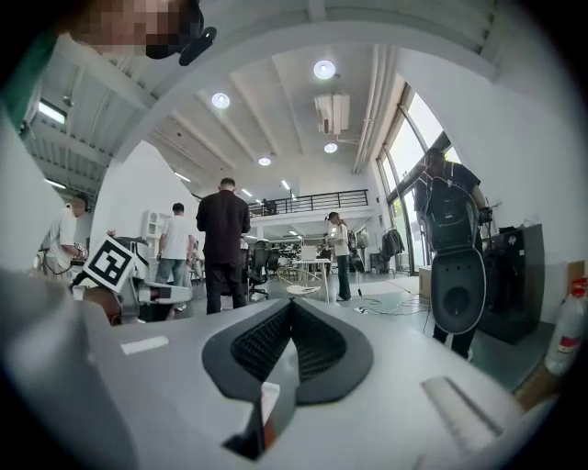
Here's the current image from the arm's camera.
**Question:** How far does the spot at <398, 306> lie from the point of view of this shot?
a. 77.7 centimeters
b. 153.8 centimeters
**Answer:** b

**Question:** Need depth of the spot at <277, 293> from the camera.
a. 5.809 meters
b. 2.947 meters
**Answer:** b

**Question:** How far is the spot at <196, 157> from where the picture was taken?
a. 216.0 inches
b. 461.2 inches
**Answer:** a

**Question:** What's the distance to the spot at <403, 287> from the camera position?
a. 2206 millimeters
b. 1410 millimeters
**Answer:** a

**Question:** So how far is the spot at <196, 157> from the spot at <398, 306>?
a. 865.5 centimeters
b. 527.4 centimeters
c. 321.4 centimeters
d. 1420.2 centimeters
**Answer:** a

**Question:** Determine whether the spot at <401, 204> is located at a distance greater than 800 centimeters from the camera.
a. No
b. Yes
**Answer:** a

